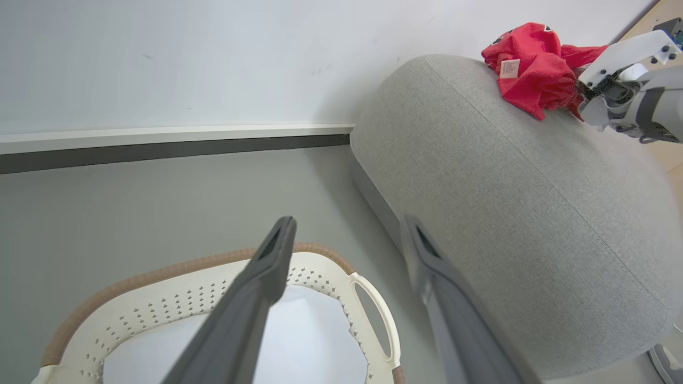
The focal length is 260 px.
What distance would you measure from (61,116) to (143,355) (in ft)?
1.18

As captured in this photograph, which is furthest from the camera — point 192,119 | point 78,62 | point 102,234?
point 192,119

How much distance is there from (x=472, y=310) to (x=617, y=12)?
155.4cm

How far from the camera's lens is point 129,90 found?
37.7 cm

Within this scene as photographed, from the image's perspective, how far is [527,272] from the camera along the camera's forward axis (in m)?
0.34

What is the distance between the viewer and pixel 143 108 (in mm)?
407

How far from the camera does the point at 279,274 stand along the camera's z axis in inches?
3.38

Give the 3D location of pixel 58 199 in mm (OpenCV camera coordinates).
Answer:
(-437, -7, 381)

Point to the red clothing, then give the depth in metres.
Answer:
(533, 70), 0.357 metres

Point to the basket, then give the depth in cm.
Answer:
(176, 266), 25.2 cm

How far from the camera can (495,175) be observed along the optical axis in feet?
1.17

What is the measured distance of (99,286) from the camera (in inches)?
13.38

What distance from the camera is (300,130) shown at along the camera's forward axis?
615 mm

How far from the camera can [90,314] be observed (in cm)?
20.9

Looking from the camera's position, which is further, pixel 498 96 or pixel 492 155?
pixel 498 96

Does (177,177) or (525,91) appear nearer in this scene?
(525,91)

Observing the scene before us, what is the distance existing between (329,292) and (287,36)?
16.56 inches

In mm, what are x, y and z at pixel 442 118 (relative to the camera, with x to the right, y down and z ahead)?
(158, -133, 403)

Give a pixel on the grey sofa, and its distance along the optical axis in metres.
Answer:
(512, 187), 0.344 metres

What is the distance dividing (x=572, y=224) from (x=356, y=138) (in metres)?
0.38
